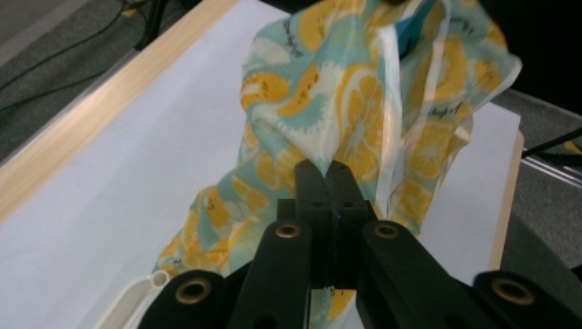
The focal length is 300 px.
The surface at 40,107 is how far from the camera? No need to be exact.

1.11 m

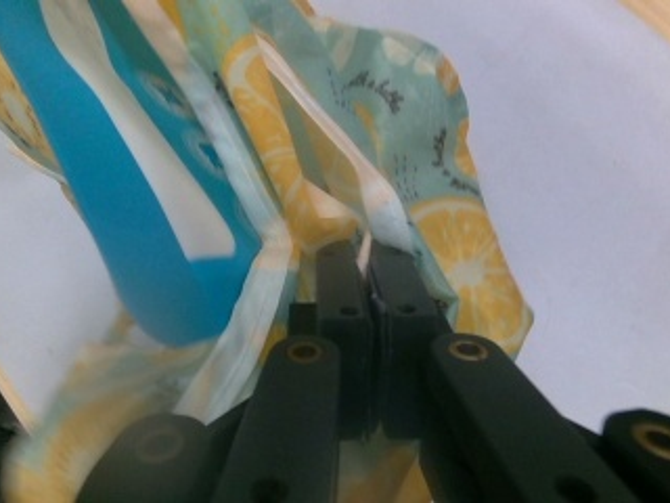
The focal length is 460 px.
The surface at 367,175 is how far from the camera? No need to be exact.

0.12 m

